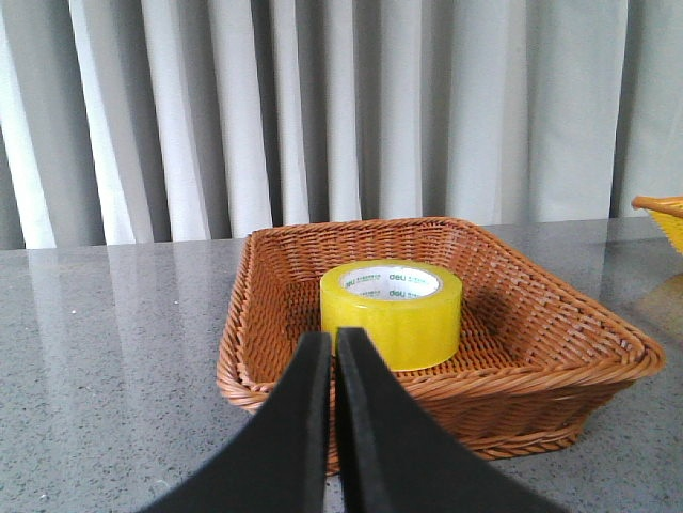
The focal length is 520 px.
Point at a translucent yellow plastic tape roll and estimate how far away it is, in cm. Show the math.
Position in the image: (403, 301)
Endpoints: (321, 315), (460, 315)
Size in the image = 460 − 321 = 139 px
True size ≈ 10.4 cm
Depth = focal length × true size / size in the image = 520 × 10.4 / 139 = 38.9 cm
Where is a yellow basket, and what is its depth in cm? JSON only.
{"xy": [665, 211], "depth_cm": 56.9}
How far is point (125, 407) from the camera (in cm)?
35.7
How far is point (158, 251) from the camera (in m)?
0.70
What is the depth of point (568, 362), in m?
0.34
